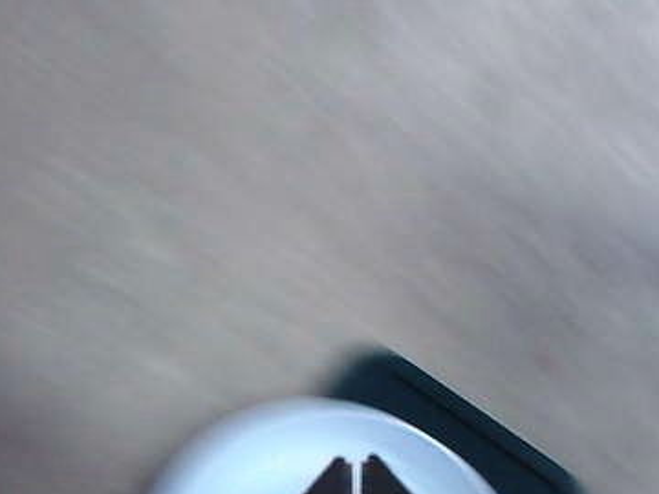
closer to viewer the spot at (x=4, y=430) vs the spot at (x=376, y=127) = The spot at (x=4, y=430)
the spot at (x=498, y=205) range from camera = 62.7 centimetres
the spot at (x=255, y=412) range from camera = 50.3 centimetres
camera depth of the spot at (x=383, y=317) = 55.4 centimetres
